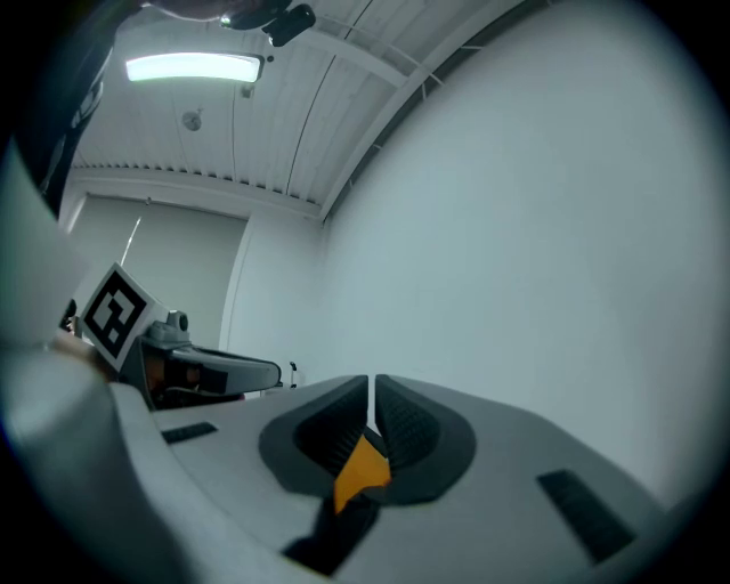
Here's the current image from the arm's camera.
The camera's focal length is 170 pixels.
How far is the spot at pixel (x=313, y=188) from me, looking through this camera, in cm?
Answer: 201.8 cm
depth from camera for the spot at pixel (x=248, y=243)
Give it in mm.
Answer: 1823 mm
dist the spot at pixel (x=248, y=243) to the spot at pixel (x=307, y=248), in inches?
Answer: 30.1 in
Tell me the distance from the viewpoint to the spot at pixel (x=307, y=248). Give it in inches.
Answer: 87.3 in
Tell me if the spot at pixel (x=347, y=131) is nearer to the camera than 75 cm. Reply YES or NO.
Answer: NO
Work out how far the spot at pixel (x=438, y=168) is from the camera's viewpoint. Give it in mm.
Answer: 684 mm
